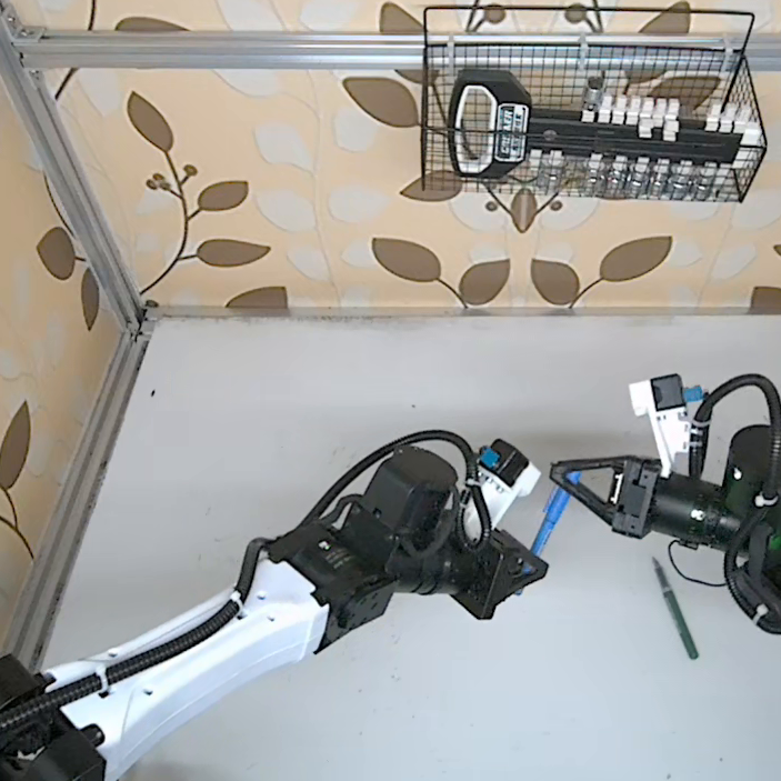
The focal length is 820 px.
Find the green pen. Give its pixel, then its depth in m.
(679, 623), 0.914 m
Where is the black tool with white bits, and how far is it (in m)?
(642, 121), 0.831 m
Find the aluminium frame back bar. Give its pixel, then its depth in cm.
(680, 49), 91.6 cm
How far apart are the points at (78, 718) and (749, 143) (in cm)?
77.7
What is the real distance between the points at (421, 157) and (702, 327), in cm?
56.5
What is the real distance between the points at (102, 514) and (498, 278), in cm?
62.8
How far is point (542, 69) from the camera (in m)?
0.93
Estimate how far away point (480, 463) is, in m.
0.72
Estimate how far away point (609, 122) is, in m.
0.84
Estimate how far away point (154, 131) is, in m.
1.03
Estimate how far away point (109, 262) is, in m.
1.18
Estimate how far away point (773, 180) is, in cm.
109.0
